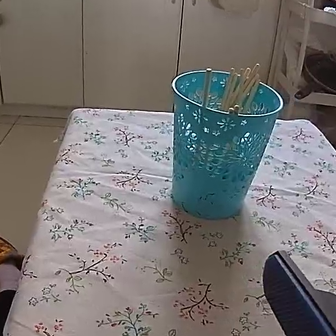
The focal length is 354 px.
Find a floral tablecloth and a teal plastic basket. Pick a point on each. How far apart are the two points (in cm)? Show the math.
Floral tablecloth: pixel (178, 287), depth: about 34.8 cm
Teal plastic basket: pixel (220, 155), depth: about 37.9 cm
Gap across the image: about 14.7 cm
Depth gap = 37.9 - 34.8 = 3.1 cm
Straight-line distance = sqrt(gap across the image^2 + depth gap^2) = sqrt(14.7^2 + 3.1^2) = 15.0 cm
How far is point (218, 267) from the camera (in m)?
0.372
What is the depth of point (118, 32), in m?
1.273
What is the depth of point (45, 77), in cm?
140.9
